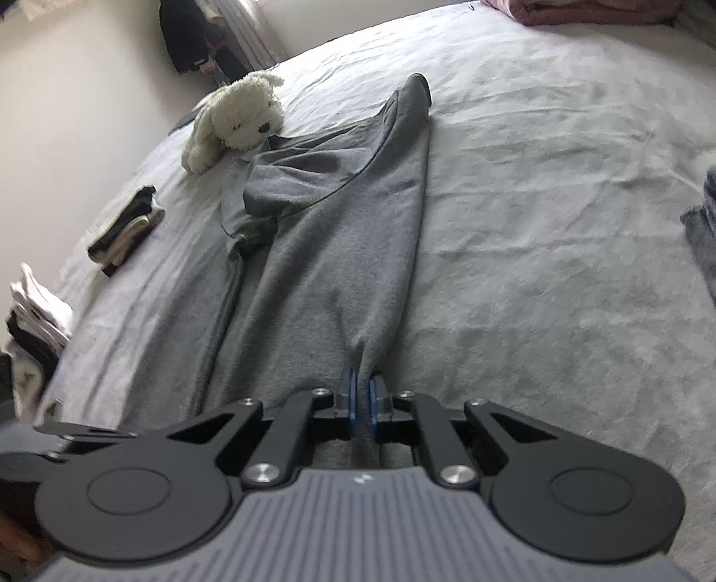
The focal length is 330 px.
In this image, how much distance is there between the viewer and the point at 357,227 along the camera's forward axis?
0.243m

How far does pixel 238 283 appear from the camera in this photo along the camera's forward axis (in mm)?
267

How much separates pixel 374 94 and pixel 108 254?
0.510m

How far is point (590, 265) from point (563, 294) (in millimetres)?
27

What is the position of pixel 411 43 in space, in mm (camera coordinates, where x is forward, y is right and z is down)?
(601, 117, -588)

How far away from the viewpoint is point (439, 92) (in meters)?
0.358

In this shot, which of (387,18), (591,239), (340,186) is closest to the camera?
(591,239)

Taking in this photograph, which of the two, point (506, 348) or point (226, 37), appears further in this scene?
point (226, 37)

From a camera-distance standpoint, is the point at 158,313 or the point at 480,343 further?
the point at 158,313

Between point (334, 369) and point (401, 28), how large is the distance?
3.505ft

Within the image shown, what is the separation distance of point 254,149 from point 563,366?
0.535 m

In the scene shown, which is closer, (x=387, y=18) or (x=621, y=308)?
(x=621, y=308)

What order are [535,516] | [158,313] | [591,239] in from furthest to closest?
[158,313]
[591,239]
[535,516]

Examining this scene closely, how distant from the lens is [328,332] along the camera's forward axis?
197mm

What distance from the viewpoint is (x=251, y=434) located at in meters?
0.078

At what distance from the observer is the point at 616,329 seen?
0.421 ft

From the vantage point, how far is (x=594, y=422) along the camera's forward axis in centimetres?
11.1

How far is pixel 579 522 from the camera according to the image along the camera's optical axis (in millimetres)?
36

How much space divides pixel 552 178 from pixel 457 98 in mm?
197

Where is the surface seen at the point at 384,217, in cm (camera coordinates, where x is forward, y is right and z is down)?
(23.6, 1.7, -5.8)

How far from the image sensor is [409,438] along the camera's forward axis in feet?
0.292

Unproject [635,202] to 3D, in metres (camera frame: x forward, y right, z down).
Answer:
(0.161, 0.185, -0.064)

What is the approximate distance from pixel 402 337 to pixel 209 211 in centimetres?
35.5
